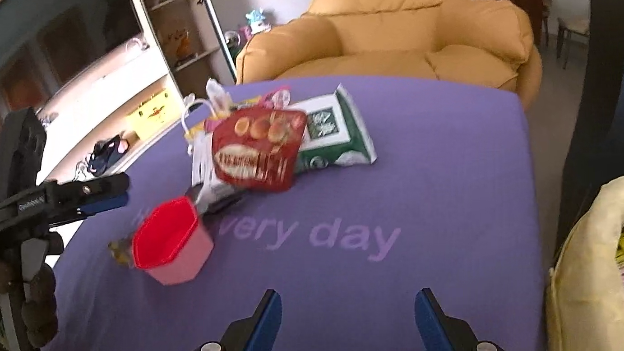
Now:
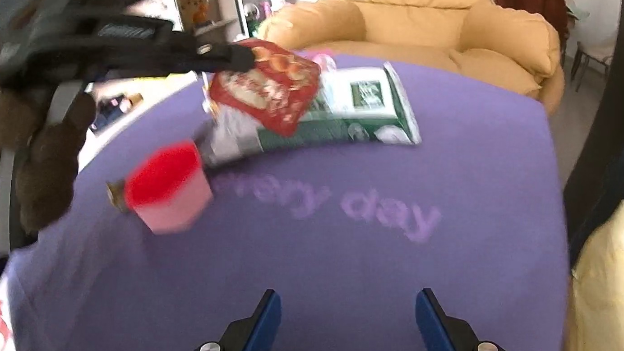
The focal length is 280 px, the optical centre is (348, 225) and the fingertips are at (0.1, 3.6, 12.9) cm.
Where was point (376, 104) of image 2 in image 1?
[330, 131]
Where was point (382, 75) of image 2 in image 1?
[334, 100]
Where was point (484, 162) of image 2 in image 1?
[447, 170]
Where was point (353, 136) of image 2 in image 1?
[313, 166]
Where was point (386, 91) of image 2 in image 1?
[339, 116]
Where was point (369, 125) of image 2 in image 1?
[326, 153]
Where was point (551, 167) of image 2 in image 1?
[522, 164]
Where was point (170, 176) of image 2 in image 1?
[170, 232]
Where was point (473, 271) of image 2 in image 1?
[434, 286]
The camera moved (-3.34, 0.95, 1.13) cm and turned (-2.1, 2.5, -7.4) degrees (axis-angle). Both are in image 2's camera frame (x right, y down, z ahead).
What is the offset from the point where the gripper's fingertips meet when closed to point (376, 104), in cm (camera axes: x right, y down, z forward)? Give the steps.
Same point in image 1: (330, 131)
Lens distortion: small
With the camera's turn undone = (330, 131) rotated by (2.1, -2.5, 7.4) degrees = (331, 117)
Disparity in x = 331 − 376 = -45 px
Pixels from centre = 331 − 348 = -17 px
Depth = (focal length × move right − pixels from centre × move ahead) ÷ disparity = (280 × (-3.34) − (-17) × 1.13) ÷ (-45) = (-935.2 − (-19.21)) ÷ (-45) = -915.99 ÷ (-45) = 20.4 cm
Right of the camera ≈ 2.2 cm
Down from the camera ≈ -9.5 cm
Offset = (right, down, depth) − fingertips = (2.2, -9.5, 20.4) − (0.1, 3.6, 12.9) = (2.1, -13.1, 7.5) cm
Between the fingers? no
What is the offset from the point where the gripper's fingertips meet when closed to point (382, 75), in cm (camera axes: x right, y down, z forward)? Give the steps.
Same point in image 1: (334, 100)
Lens distortion: too large to triangulate
Depth by eye ≈ 21.1 cm
Right of the camera ≈ 2.9 cm
Down from the camera ≈ -12.7 cm
Offset = (right, down, depth) − fingertips = (2.9, -12.7, 21.1) − (0.1, 3.6, 12.9) = (2.8, -16.3, 8.2) cm
Between the fingers? no
